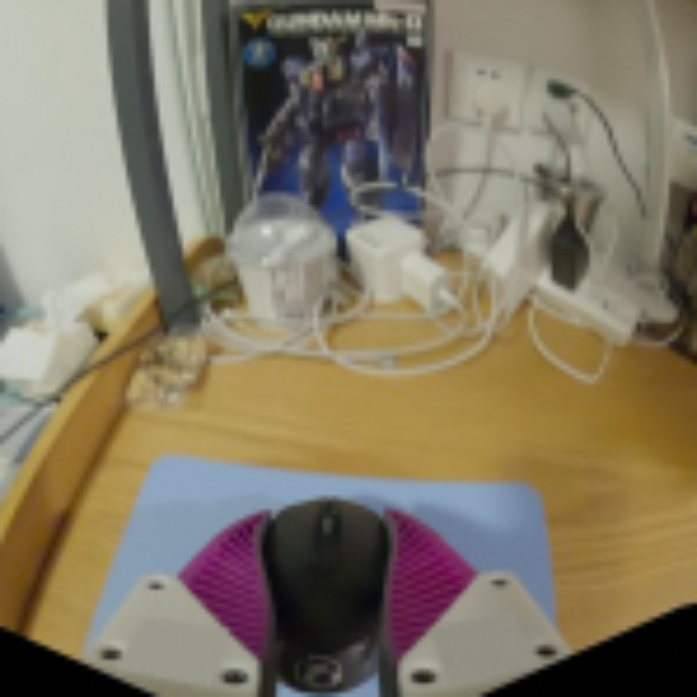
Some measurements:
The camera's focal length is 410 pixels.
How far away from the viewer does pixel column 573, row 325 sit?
I'd estimate 15.2in.
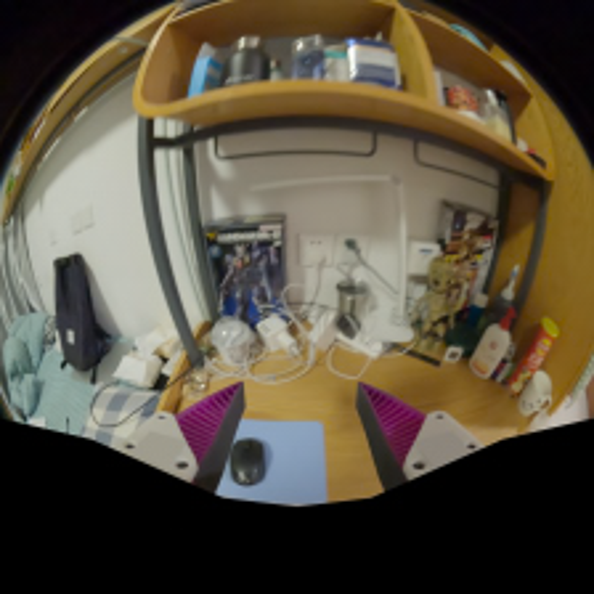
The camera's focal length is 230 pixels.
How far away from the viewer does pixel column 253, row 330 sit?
I'd estimate 24.7in.
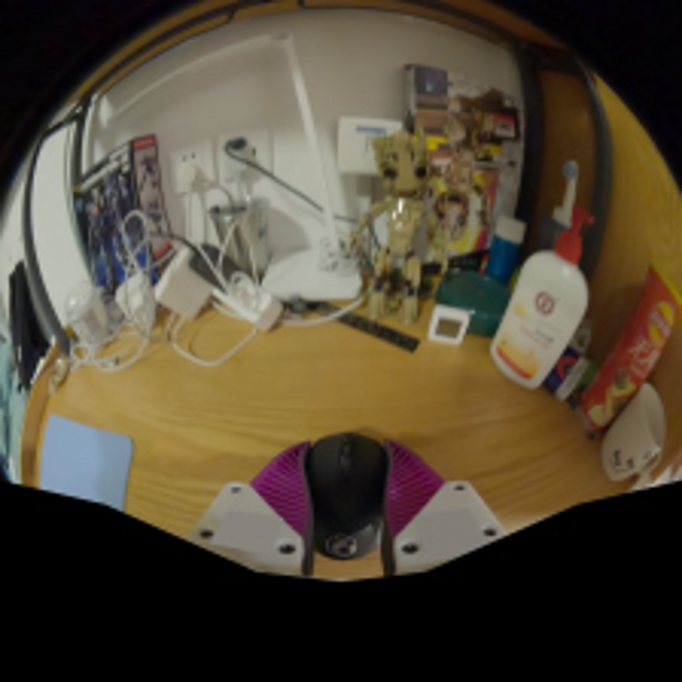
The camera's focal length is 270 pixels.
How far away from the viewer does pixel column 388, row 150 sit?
I'd estimate 10.0in.
